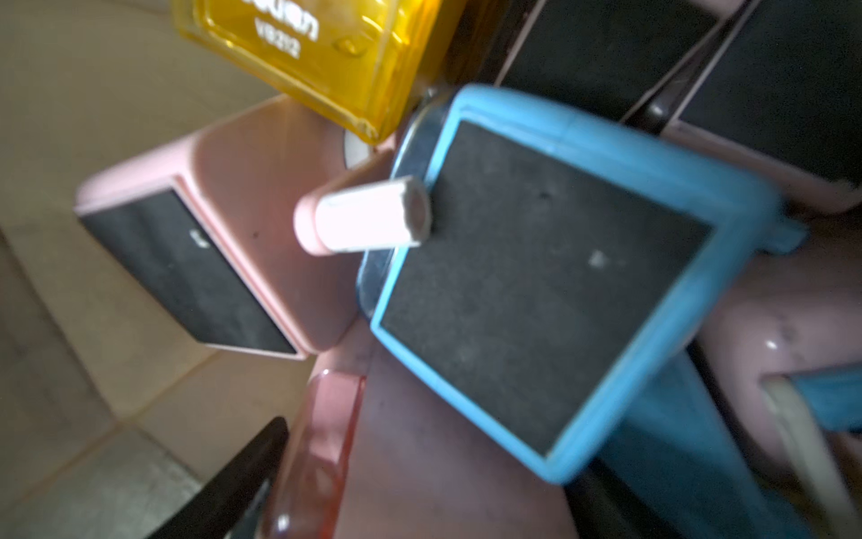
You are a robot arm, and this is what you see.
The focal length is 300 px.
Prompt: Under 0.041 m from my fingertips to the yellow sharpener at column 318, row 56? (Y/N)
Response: N

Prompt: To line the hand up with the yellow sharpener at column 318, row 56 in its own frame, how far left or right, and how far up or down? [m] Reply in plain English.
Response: Move the gripper 0.023 m left and 0.096 m up.

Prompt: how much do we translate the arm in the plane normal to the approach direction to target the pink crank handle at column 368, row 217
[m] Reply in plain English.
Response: 0.010 m left and 0.070 m up, roughly.

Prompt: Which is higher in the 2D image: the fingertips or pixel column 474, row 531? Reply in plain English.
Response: The fingertips are higher in the 2D image.

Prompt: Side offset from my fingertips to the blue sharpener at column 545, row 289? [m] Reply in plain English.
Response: 0.022 m right, roughly.

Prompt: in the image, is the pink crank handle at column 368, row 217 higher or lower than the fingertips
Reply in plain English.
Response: The pink crank handle at column 368, row 217 is higher in the image.

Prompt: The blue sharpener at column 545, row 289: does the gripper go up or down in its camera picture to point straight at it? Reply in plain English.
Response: Up.

